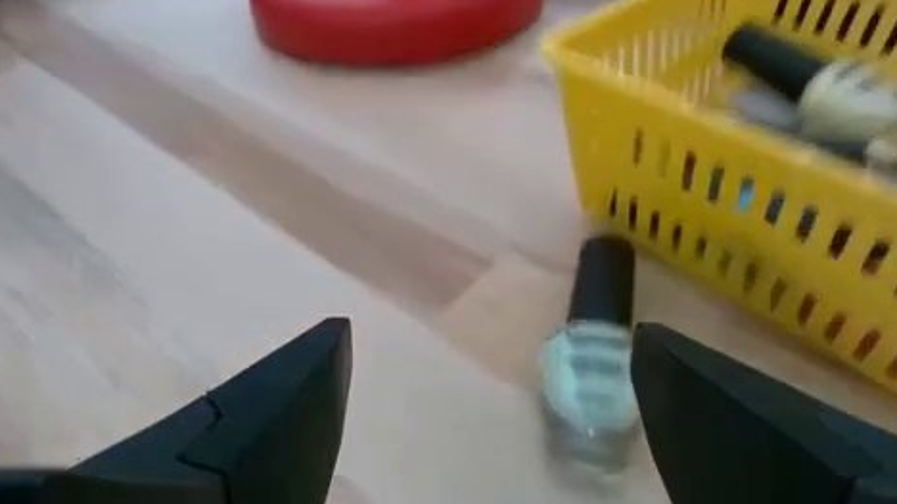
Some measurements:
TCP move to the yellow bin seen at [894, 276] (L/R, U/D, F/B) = right 0.079 metres, up 0.007 metres and forward 0.016 metres
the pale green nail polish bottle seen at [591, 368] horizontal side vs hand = right
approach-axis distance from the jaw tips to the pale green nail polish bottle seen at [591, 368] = 0.027 metres
